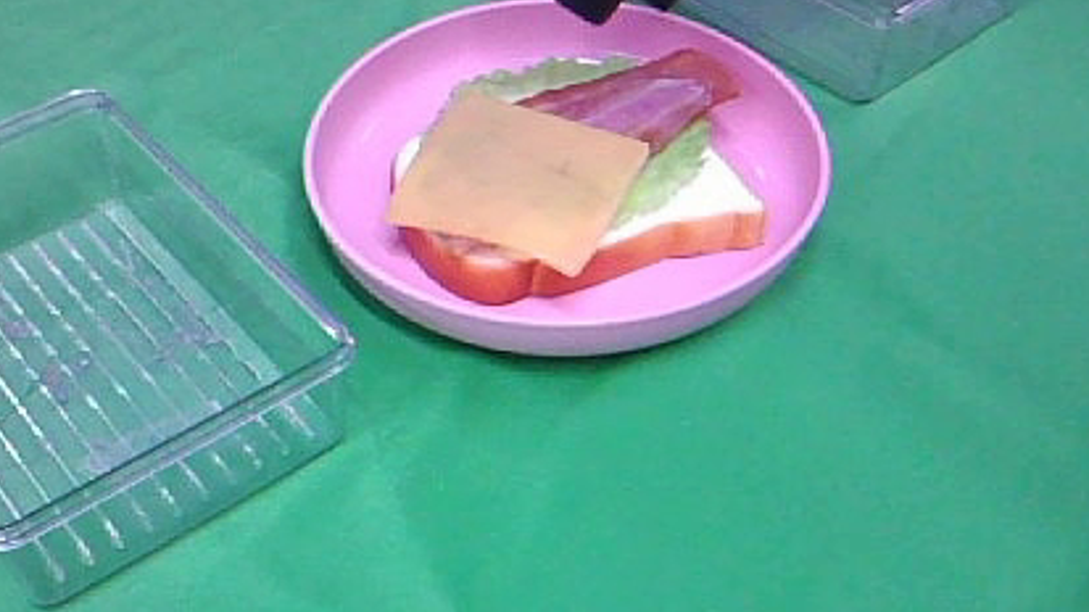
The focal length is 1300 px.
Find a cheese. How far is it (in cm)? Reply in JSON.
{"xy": [510, 175], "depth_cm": 52.1}
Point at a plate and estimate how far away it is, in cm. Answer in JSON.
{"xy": [768, 133], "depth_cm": 54.3}
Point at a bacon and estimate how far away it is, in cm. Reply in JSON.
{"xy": [644, 101], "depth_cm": 54.5}
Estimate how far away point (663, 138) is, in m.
0.532
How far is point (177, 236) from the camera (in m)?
0.524
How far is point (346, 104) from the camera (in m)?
0.557
